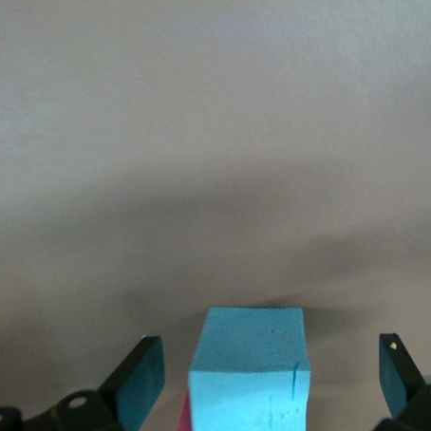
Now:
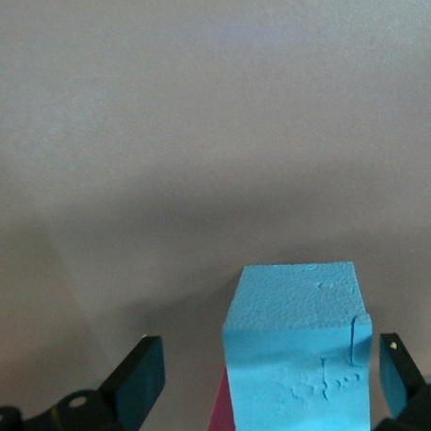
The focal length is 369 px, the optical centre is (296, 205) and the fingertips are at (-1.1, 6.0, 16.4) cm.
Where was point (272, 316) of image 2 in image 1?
[231, 358]
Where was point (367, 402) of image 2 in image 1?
[304, 430]
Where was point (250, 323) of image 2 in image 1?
[213, 364]
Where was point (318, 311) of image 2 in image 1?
[269, 356]
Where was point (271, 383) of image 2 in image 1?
[227, 414]
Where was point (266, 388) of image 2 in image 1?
[222, 419]
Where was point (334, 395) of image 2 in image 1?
[278, 424]
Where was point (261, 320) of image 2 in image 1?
[222, 362]
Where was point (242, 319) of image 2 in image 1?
[207, 360]
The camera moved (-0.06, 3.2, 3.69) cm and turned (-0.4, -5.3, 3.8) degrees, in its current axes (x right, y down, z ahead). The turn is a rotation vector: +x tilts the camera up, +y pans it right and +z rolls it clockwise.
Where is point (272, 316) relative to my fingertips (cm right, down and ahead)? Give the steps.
Same point in image 1: (231, 358)
Lens distortion: small
With the camera's turn undone = (231, 358) rotated by (0.4, 5.3, -3.8) degrees = (276, 356)
Parallax in y = 356 - 316 = 40 px
Pixels from centre = 356 - 205 = 151 px
Depth = (focal length * move down - pixels from centre * move ahead) / parallax = (369 * 3.2 - 151 * 3.69) / 40 = (1180.8 - 557.19) / 40 = 623.61 / 40 = 15.6 cm
Right of the camera = (x - centre x) * depth / focal length = (272 - 296) * 15.6 / 369 = -1.0 cm
Down from the camera = (y - centre y) * depth / focal length = (316 - 205) * 15.6 / 369 = 4.7 cm
Offset = (right, down, depth) - fingertips = (-1.0, 4.7, 15.6) - (-1.1, 6.0, 16.4) = (0.1, -1.3, -0.8) cm
Between the fingers? maybe
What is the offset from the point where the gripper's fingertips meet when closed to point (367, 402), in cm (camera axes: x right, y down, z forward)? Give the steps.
Same point in image 1: (304, 430)
Lens distortion: small
With the camera's turn undone = (304, 430) rotated by (0.4, 5.3, -3.8) degrees = (353, 426)
Parallax in y = 426 - 402 = 24 px
Pixels from centre = 426 - 205 = 221 px
Depth = (focal length * move down - pixels from centre * move ahead) / parallax = (369 * 3.2 - 221 * 3.69) / 24 = (1180.8 - 815.49) / 24 = 365.31 / 24 = 15.2 cm
Right of the camera = (x - centre x) * depth / focal length = (367 - 296) * 15.2 / 369 = 2.9 cm
Down from the camera = (y - centre y) * depth / focal length = (402 - 205) * 15.2 / 369 = 8.1 cm
Offset = (right, down, depth) - fingertips = (2.9, 8.1, 15.2) - (-1.1, 6.0, 16.4) = (4.0, 2.1, -1.2) cm
Between the fingers? no
